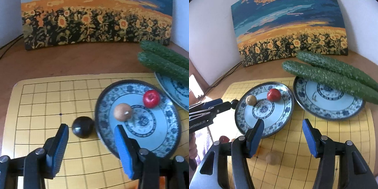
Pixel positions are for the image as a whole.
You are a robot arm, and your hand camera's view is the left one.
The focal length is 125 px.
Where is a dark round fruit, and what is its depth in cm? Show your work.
Location: (83, 127)
Edges: (82, 116), (82, 138)
Span in the image = 138 - 116 = 22 px
Real span ≈ 2.8 cm
Distance = focal length * real span / span in the image = 125 * 2.8 / 22 = 15.9 cm
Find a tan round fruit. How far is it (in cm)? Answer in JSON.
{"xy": [122, 112], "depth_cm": 16.0}
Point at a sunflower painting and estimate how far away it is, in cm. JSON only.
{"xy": [96, 6], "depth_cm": 26.7}
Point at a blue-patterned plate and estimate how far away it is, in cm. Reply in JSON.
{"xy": [167, 139], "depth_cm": 15.8}
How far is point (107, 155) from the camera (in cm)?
14.9
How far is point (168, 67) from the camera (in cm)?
20.5
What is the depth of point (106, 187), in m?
0.122
